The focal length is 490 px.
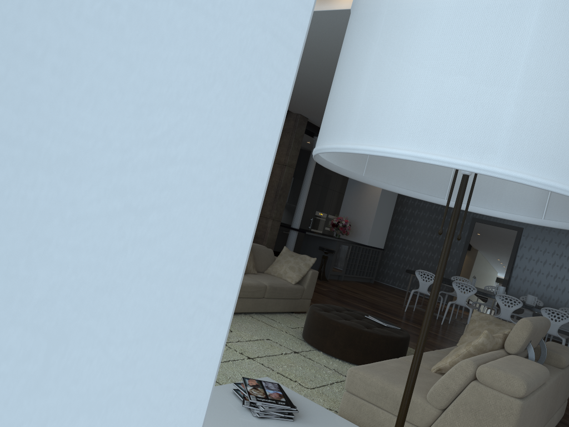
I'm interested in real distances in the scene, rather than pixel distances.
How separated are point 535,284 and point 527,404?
9837 mm

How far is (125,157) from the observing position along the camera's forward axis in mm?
208

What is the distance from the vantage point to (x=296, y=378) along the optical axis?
372 cm

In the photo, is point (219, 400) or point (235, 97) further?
point (219, 400)

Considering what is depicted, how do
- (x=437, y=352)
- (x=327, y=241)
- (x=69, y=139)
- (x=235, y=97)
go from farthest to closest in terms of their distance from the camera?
(x=327, y=241)
(x=437, y=352)
(x=235, y=97)
(x=69, y=139)

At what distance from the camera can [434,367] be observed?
3497 mm

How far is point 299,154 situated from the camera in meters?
13.6

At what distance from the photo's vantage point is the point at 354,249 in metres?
11.7

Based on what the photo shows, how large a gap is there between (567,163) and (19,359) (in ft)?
2.65

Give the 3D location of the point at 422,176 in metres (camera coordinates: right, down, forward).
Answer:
(0.41, -0.11, 1.46)

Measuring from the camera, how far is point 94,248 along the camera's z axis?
0.68 ft

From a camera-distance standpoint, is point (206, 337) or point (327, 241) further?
point (327, 241)

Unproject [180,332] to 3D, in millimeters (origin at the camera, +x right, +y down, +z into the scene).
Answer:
(-54, 61, 254)

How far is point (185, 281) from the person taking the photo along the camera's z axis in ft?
0.82

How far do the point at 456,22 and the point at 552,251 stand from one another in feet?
39.4

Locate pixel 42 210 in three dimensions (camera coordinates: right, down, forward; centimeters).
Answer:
(-9, 0, 18)

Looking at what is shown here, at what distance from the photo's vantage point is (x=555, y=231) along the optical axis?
445 inches

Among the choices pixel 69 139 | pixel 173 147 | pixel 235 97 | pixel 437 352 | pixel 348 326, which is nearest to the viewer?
pixel 69 139

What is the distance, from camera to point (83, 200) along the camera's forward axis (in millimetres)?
197

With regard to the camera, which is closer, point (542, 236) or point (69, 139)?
point (69, 139)

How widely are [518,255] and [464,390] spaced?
33.0ft

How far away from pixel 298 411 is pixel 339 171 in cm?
168

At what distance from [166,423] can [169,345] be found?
46 mm
